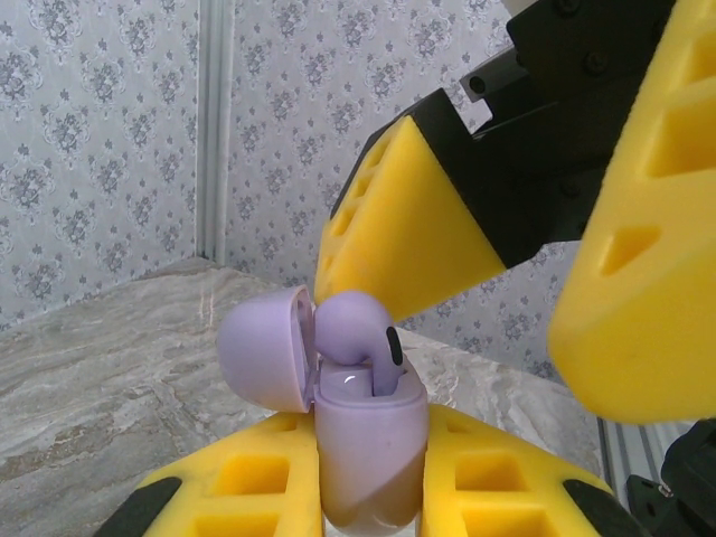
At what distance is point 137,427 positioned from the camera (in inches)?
17.18

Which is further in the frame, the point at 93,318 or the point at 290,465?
the point at 93,318

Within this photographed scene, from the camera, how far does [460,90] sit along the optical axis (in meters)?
0.647

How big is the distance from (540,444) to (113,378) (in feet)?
1.631

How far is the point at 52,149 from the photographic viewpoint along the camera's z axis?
0.558m

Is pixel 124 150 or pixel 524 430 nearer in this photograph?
pixel 524 430

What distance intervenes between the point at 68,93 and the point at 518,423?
70.4 cm

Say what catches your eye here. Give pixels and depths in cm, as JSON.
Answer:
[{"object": "lavender charging case", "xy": [371, 449], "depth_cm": 6.8}]

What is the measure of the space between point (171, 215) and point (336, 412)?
2.657 feet

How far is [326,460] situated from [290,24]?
788 millimetres

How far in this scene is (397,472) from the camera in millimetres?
69

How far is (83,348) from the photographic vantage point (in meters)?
0.534

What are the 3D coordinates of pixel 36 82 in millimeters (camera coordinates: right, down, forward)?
(-382, -223, 519)

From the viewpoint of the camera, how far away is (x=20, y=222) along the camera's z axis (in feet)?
1.798

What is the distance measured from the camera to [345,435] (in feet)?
0.223

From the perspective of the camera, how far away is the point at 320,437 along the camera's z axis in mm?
71

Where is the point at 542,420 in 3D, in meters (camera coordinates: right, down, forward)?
(0.234, 0.190, 0.547)

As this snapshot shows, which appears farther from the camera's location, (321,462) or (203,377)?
(203,377)
